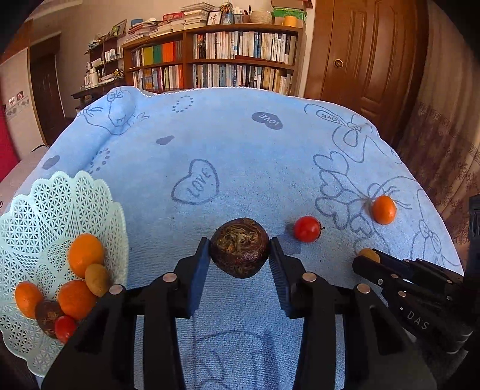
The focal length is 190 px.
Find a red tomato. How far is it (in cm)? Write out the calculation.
Location: (307, 229)
Edge pixels: (299, 241), (315, 217)
Apparent span = sqrt((315 - 299)**2 + (241 - 217)**2) = 29 px
True span ~ 2.8 cm
Distance from the camera = focal length * true span / apparent span = 190 * 2.8 / 29 = 18.3 cm
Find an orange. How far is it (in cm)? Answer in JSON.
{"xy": [383, 209], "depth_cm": 18.7}
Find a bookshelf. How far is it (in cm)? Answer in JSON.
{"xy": [234, 57], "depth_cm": 99.7}
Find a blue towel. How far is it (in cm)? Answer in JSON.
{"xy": [240, 144], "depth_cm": 28.9}
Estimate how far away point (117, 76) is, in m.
1.284
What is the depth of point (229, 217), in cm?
19.5
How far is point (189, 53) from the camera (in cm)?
104.4
